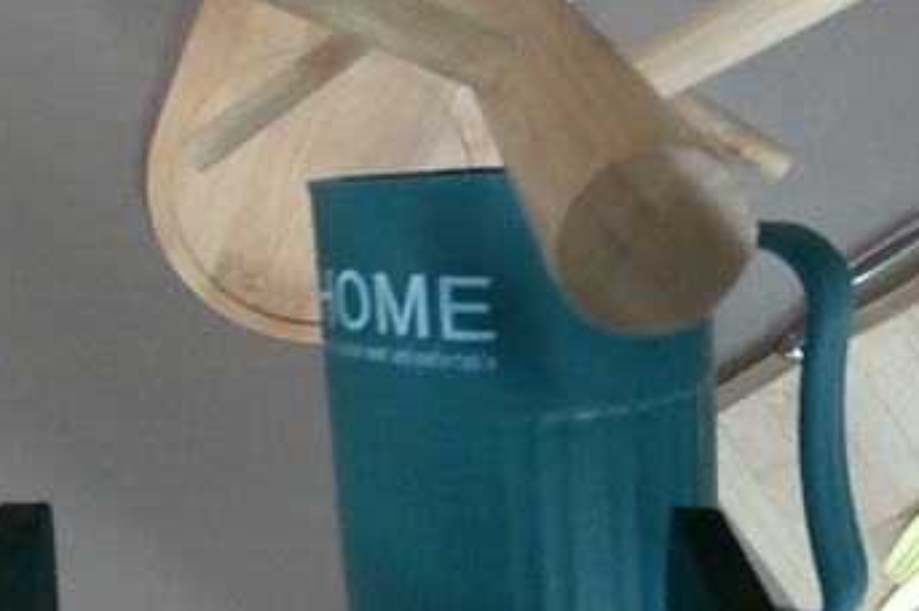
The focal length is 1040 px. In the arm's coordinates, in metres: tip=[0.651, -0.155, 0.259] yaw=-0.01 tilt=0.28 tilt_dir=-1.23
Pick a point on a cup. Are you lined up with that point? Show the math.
Cup: at (521, 443)
Spot straight below the gripper: (354, 453)
Error right in the picture ≈ 0.028 m
Error up in the picture ≈ 0.012 m
Picture right, in the arm's axes = (cos(yaw), sin(yaw)) = (cos(-0.01), sin(-0.01)) = (1.000, -0.010)
Picture up, in the arm's axes = (-sin(yaw), cos(yaw)) = (0.010, 1.000)
Move = error right · picture right + error up · picture up = 0.028 · (1.000, -0.010) + 0.012 · (0.010, 1.000) = (0.028, 0.012) m
Target = tip + move = (0.651, -0.155) + (0.028, 0.012) = (0.679, -0.143) m
Length of the move = √(0.028² + 0.012²) = 0.030 m
Lined up (within 0.02 m)? 0.030 ≥ 0.02, so no
